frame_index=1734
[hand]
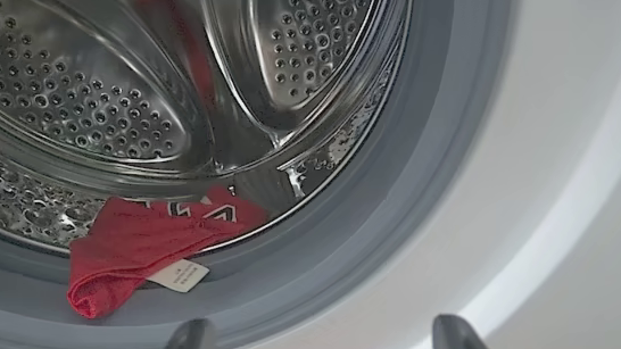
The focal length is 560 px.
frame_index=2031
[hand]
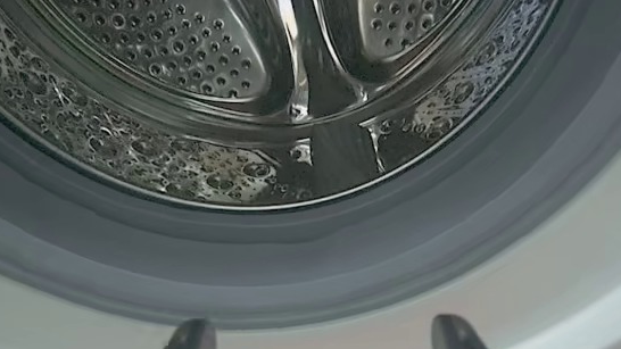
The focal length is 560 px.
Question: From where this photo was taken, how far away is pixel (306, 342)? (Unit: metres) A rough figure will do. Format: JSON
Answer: {"estimate_m": 0.25}

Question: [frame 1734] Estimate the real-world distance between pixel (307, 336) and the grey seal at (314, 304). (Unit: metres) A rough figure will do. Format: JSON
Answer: {"estimate_m": 0.02}

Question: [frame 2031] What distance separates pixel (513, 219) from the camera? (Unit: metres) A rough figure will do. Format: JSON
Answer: {"estimate_m": 0.22}

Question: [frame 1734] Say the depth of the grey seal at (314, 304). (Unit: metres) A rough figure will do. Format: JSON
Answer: {"estimate_m": 0.27}

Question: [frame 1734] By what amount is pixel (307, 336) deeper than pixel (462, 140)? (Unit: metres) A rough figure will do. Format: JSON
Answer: {"estimate_m": 0.04}

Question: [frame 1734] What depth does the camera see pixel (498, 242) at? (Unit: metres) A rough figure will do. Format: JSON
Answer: {"estimate_m": 0.27}

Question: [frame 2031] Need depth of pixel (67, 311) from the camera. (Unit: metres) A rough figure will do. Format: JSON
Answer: {"estimate_m": 0.23}

